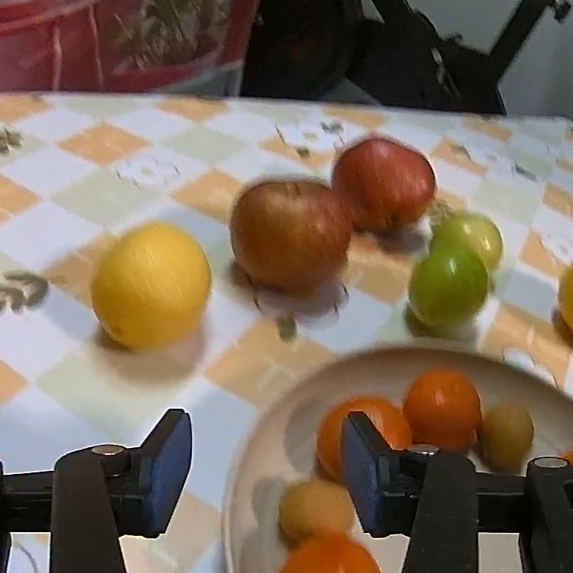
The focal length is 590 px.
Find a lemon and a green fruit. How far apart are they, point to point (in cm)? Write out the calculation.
Lemon: pixel (149, 284), depth ≈ 25.1 cm
Green fruit: pixel (451, 280), depth ≈ 30.5 cm
Gap in the image plane ≈ 15.0 cm
Depth gap = 30.5 − 25.1 = 5.4 cm
Total distance = √(gap in the image plane² + depth gap²) = √(15.0² + 5.4²) = 15.9 cm
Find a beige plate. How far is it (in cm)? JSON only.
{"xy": [276, 454], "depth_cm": 23.0}
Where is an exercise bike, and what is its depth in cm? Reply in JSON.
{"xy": [315, 35], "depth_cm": 137.4}
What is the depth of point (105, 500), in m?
0.086
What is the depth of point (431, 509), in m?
0.082
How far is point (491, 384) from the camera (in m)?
0.274
